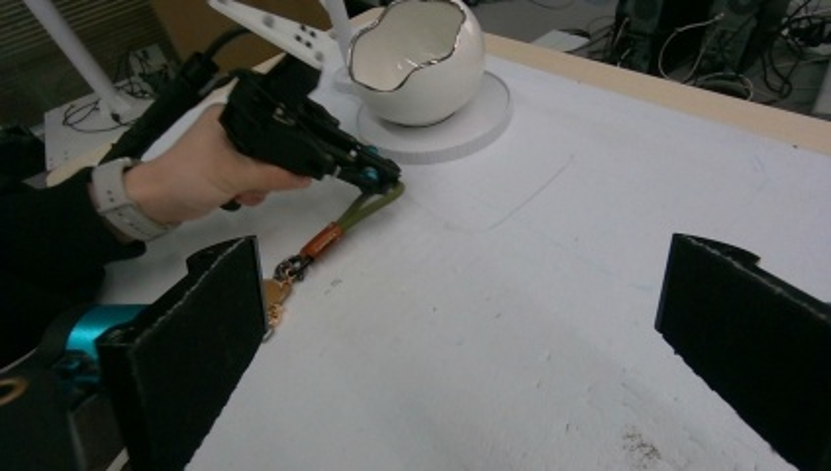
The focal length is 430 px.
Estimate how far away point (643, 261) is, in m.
0.295
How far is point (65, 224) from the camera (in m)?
0.310
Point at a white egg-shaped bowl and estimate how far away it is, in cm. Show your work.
Pixel: (441, 36)
Opposite edges: (347, 62), (485, 62)
Size in pixels = 485 − 347 = 138 px
True size ≈ 13.5 cm
Depth = focal length × true size / size in pixels = 430 × 13.5 / 138 = 42.1 cm
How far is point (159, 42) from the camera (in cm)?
260.9
